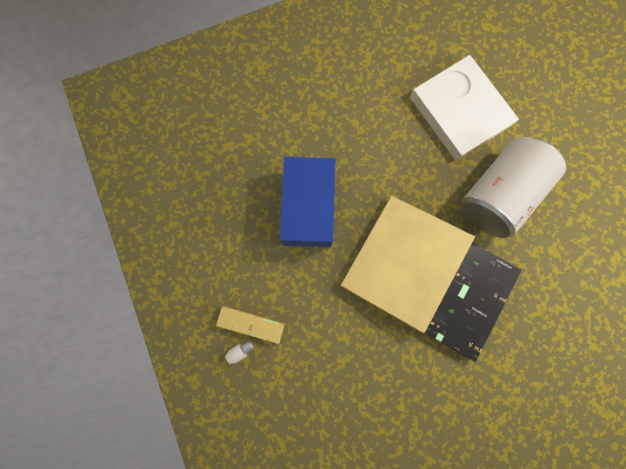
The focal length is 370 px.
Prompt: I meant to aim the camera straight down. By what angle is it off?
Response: 8°

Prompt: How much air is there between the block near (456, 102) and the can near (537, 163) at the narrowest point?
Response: 0.9 inches

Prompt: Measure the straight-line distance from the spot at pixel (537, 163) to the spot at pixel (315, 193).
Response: 10.3 inches

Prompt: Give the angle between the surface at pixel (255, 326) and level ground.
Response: 0°

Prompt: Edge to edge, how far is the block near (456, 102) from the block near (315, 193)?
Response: 6.0 inches

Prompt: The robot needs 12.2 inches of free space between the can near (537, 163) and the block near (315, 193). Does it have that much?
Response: no

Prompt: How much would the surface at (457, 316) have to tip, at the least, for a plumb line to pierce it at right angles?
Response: 0°

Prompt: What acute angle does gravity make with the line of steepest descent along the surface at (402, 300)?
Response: 81°

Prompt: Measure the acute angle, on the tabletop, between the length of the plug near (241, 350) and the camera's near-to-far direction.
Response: 62°

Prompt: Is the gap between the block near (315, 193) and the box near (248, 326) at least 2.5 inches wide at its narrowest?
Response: yes

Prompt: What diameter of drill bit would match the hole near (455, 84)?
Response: 1.6 inches

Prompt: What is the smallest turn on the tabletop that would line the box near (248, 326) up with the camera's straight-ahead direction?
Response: 71°

